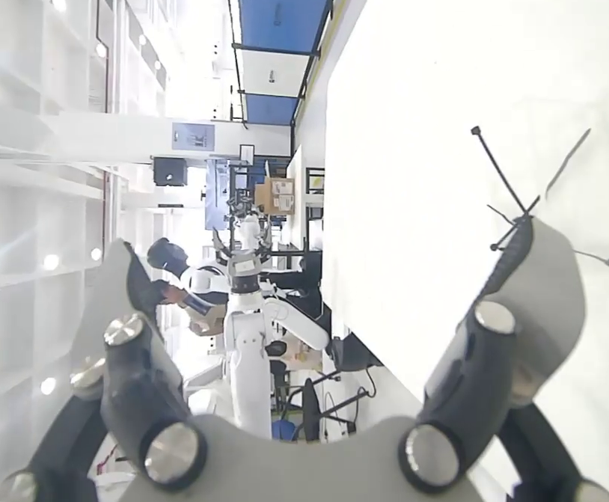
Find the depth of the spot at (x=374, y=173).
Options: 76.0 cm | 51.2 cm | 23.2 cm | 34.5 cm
51.2 cm
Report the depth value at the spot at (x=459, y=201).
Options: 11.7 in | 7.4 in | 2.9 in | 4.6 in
11.7 in
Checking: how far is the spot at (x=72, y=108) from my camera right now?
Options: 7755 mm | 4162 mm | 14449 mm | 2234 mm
4162 mm
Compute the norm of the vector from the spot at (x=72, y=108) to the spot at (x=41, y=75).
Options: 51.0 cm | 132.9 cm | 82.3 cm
51.0 cm
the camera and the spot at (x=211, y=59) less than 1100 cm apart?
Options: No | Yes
Yes
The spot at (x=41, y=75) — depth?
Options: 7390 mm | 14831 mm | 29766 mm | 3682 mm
3682 mm
